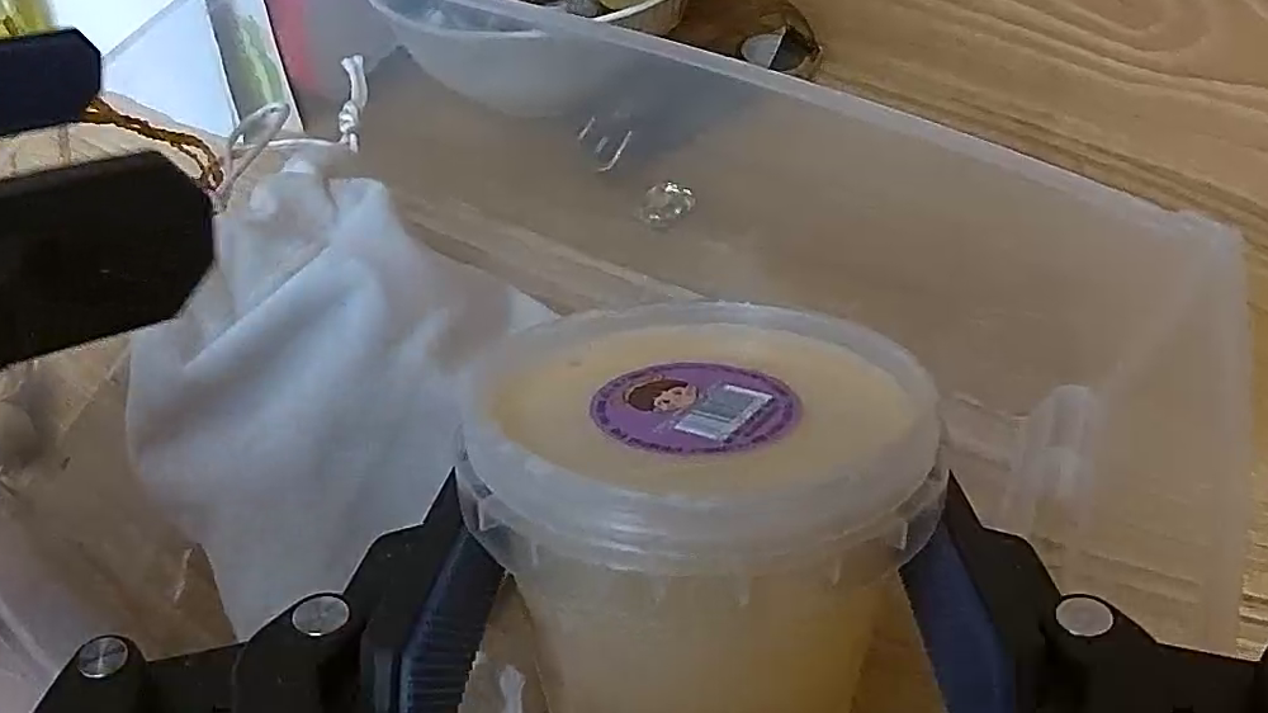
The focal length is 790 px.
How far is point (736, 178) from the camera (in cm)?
17.4
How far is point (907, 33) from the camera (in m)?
0.26
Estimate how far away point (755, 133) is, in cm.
15.9
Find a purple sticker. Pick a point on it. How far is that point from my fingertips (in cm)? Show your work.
Where the fingertips would meet: pixel (702, 485), depth ≈ 12.9 cm
Purple sticker: pixel (684, 409), depth ≈ 10.3 cm
Forward = object depth - fingertip depth = 10.3 - 12.9 = -2.6 cm
Right of the fingertips ≈ -0.3 cm
Down from the fingertips ≈ -1.8 cm
Total distance = sqrt(forward^2 + right^2 + down^2) = sqrt((-2.6)^2 + (-0.3)^2 + (-1.8)^2) = 3.2 cm
